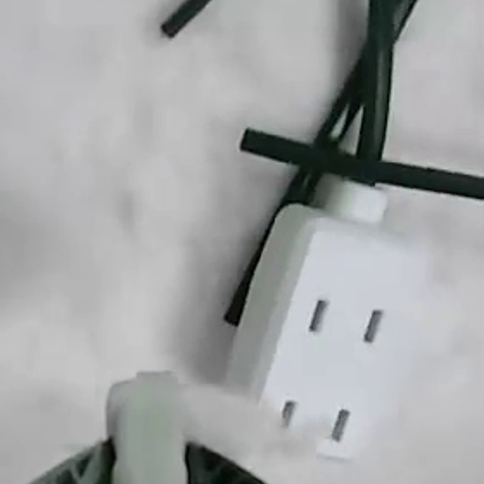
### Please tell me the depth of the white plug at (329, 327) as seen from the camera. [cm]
about 16.9 cm

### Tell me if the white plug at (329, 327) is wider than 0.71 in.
yes

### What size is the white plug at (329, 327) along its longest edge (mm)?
about 55 mm

